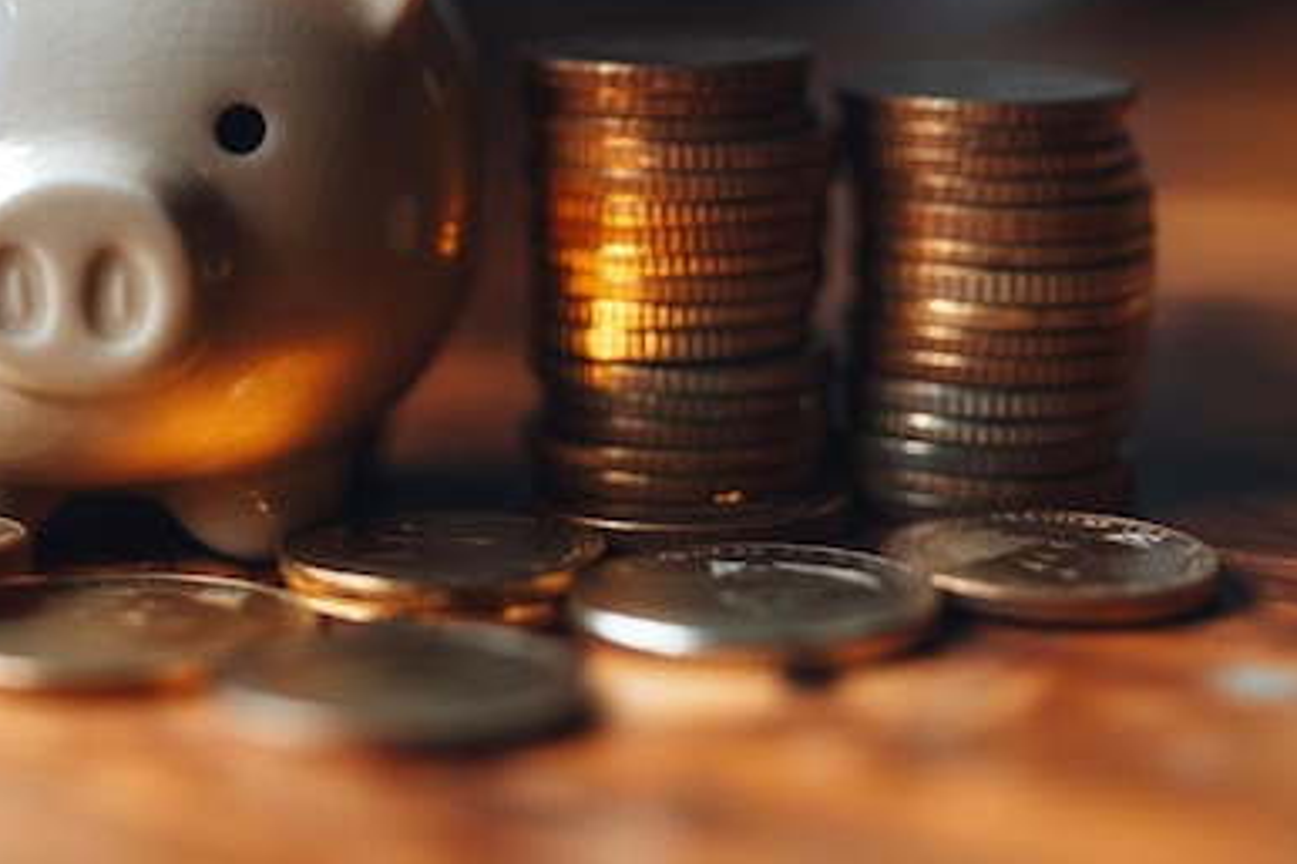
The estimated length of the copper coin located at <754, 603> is 30 mm.
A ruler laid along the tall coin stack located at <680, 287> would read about 45 mm.
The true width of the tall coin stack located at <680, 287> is 26 mm.
